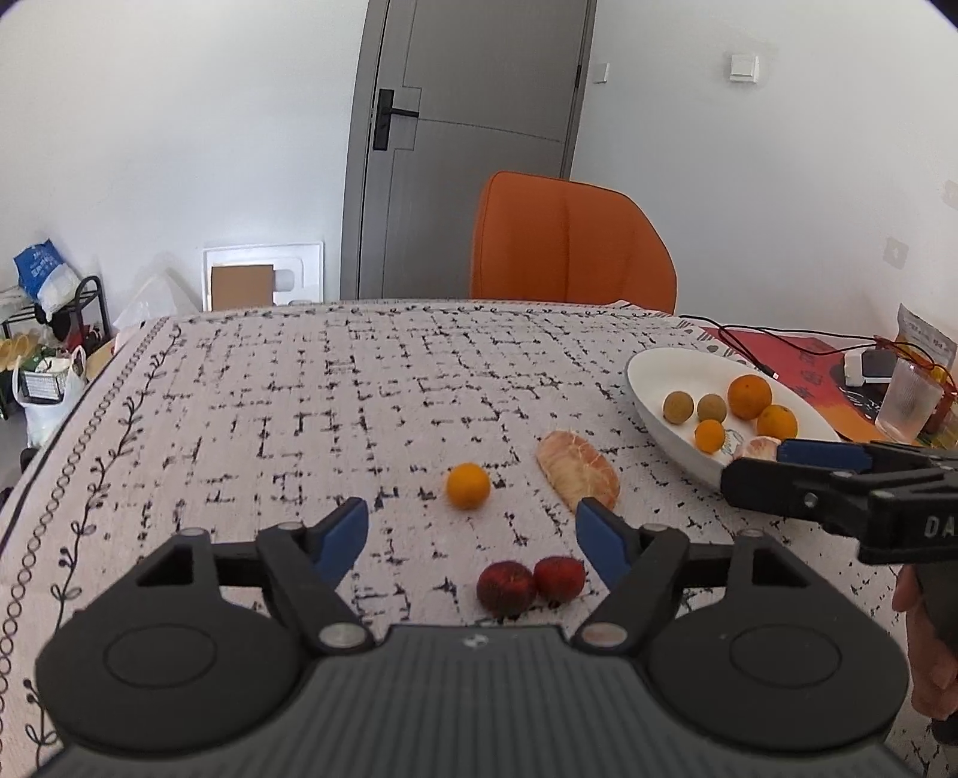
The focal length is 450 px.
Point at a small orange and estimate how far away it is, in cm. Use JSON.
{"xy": [467, 485], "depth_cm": 22.7}
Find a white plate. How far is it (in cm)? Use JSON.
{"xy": [657, 371], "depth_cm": 35.4}
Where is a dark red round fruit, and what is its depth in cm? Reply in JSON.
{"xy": [507, 584], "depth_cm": 17.2}
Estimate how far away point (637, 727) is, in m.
0.039
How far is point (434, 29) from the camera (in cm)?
117.4
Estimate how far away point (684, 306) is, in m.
1.170
